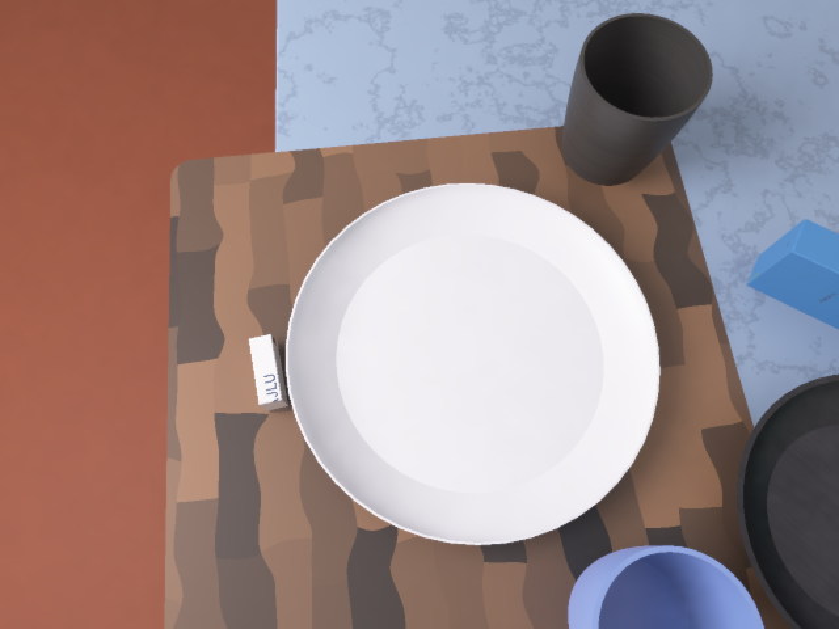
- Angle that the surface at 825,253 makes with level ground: 0°
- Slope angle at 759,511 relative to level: 37°
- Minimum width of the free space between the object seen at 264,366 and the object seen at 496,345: 0.6 centimeters
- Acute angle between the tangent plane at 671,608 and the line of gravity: 90°
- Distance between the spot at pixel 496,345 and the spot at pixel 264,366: 17.8 centimeters
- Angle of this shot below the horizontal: 71°
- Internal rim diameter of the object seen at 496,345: 27.6 centimeters
